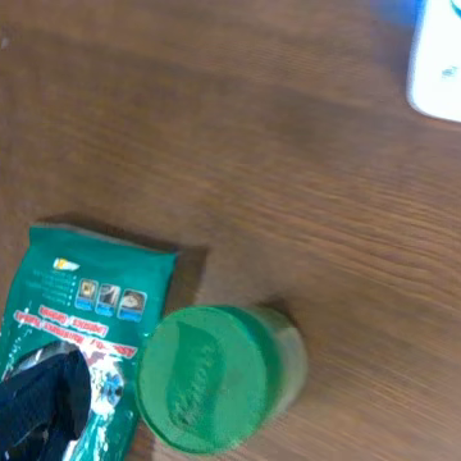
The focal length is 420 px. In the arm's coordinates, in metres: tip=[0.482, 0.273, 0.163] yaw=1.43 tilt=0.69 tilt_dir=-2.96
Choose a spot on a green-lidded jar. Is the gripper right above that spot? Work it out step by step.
Green-lidded jar: pixel (224, 363)
Where the gripper would land: (356, 345)
Error right in the picture ≈ -0.051 m
Error up in the picture ≈ -0.005 m
Picture right, in the arm's axes = (cos(yaw), sin(yaw)) = (cos(1.43), sin(1.43)) = (0.140, 0.990)
Picture up, in the arm's axes = (-sin(yaw), cos(yaw)) = (-0.990, 0.140)
Move = error right × picture right + error up × picture up = -0.051 × (0.140, 0.990) + (-0.005) × (-0.990, 0.140) = (-0.002, -0.051) m
New position = tip + move = (0.482, 0.273) + (-0.002, -0.051) = (0.480, 0.222) m
Length of the move = √((-0.002)² + (-0.051)²) = 0.051 m
Lined up (within 0.02 m)? 0.051 ≥ 0.02, so no
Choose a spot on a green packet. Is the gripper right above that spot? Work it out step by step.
Green packet: pixel (90, 283)
Where the gripper would land: (356, 345)
Error right in the picture ≈ -0.175 m
Error up in the picture ≈ 0.038 m
Picture right, in the arm's axes = (cos(yaw), sin(yaw)) = (cos(1.43), sin(1.43)) = (0.140, 0.990)
Picture up, in the arm's axes = (-sin(yaw), cos(yaw)) = (-0.990, 0.140)
Move = error right × picture right + error up × picture up = -0.175 × (0.140, 0.990) + 0.038 × (-0.990, 0.140) = (-0.062, -0.168) m
New position = tip + move = (0.482, 0.273) + (-0.062, -0.168) = (0.420, 0.105) m
Length of the move = √((-0.062)² + (-0.168)²) = 0.179 m
Lined up (within 0.02 m)? 0.179 ≥ 0.02, so no
